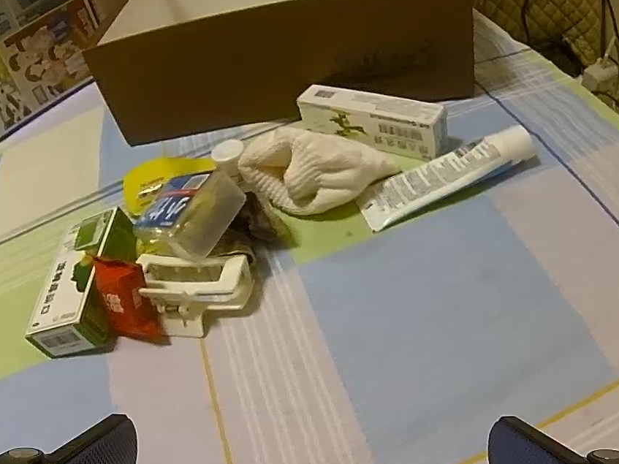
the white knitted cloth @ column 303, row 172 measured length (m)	0.094
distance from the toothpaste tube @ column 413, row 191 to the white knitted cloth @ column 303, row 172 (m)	0.081
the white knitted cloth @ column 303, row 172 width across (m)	0.059
